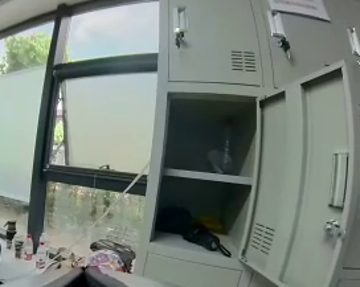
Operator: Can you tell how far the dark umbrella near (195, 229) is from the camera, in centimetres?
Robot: Approx. 58.4 cm
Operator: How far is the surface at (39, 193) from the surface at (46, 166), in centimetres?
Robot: Approx. 22.7 cm
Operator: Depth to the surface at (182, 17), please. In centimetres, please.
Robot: Approx. 61.2 cm
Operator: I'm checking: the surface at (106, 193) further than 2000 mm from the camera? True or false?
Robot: False
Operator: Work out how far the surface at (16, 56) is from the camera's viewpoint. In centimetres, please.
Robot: Approx. 145.6 cm
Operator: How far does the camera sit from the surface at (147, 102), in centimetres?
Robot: Approx. 139.2 cm
